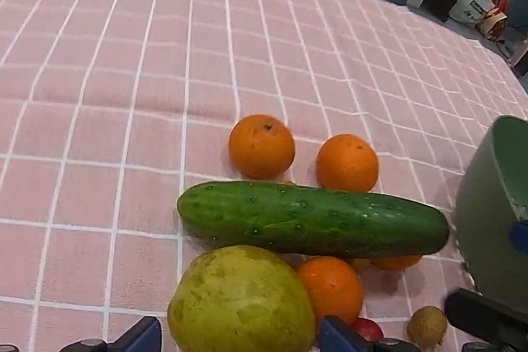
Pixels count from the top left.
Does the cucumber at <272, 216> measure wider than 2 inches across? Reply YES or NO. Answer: NO.
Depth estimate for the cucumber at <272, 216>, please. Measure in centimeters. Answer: 21.3 centimeters or so.
